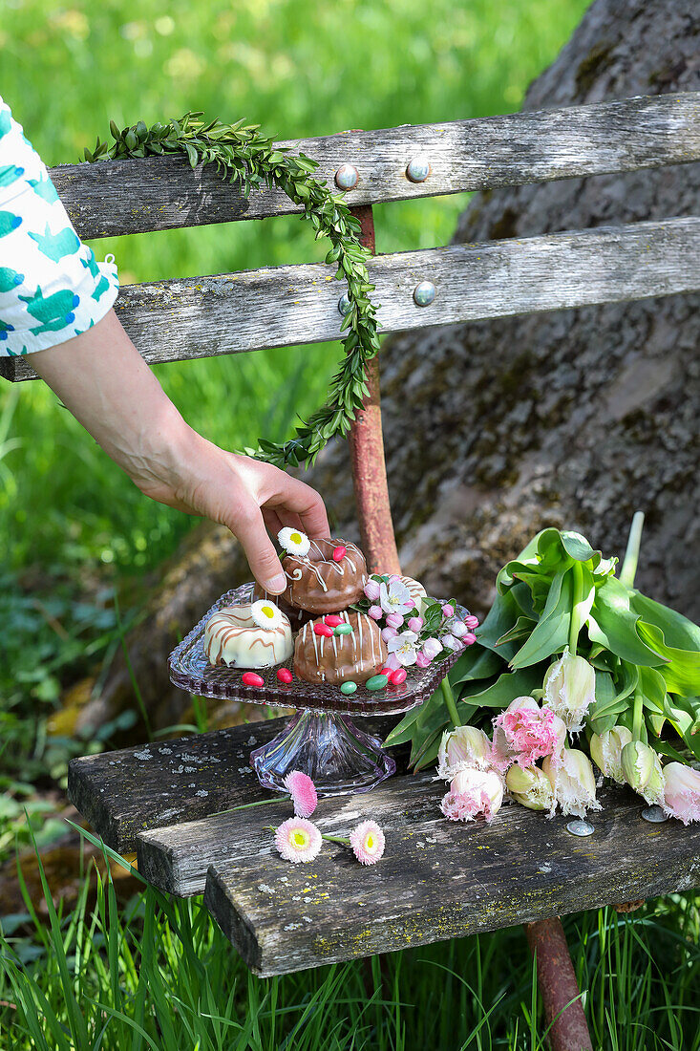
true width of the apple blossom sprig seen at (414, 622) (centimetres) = 6.5
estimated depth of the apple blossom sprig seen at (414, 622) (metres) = 1.293
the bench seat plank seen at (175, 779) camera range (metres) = 1.336
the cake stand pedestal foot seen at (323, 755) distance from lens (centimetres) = 133.1
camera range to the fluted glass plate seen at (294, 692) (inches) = 48.0
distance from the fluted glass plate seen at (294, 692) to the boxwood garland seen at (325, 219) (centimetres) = 40.4
